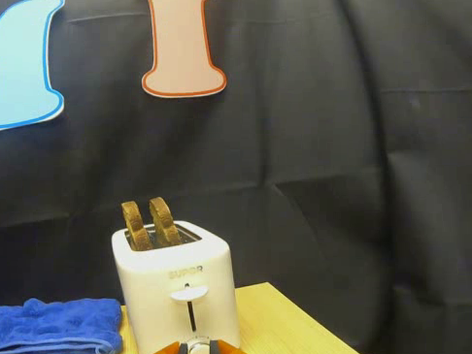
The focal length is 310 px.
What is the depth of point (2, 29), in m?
0.39
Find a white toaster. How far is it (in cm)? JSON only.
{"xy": [178, 287], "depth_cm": 29.7}
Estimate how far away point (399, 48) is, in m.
0.37
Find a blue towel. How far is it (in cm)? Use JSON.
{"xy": [31, 336], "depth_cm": 35.3}
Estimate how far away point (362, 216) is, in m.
0.48
